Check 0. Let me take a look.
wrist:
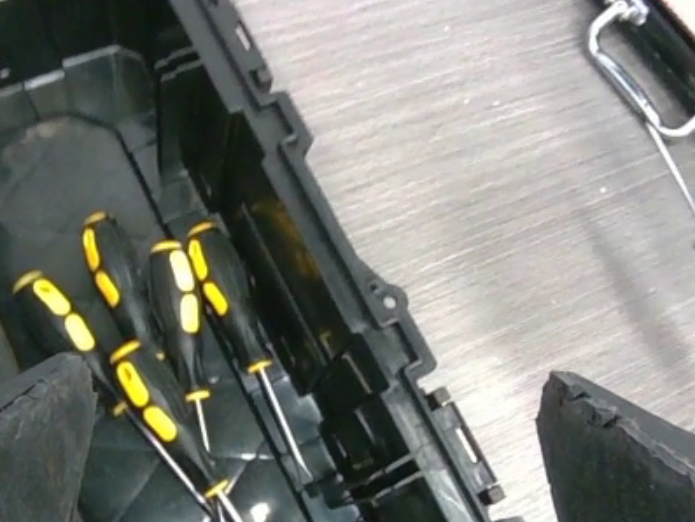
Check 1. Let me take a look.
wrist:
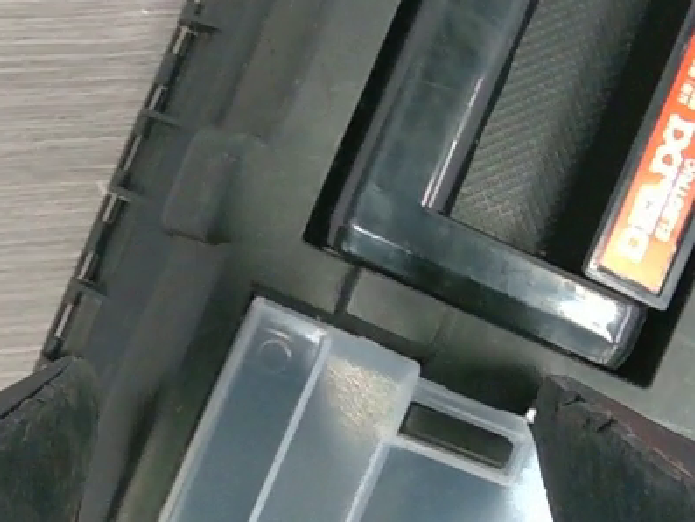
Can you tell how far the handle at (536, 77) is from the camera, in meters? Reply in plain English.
I'd estimate 0.16m.

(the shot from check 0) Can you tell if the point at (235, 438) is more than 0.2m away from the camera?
yes

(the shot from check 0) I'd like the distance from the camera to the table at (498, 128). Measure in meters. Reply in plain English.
Approximately 0.51m.

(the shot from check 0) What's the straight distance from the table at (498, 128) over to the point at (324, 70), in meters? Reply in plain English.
Close to 0.12m.

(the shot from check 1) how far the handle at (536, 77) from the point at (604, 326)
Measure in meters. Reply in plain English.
0.05m or so.

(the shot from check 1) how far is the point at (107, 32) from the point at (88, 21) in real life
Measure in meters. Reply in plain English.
Approximately 0.01m.

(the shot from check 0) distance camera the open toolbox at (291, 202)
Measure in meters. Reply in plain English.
Looks like 0.34m.

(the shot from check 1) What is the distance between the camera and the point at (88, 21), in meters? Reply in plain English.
0.32m, roughly.

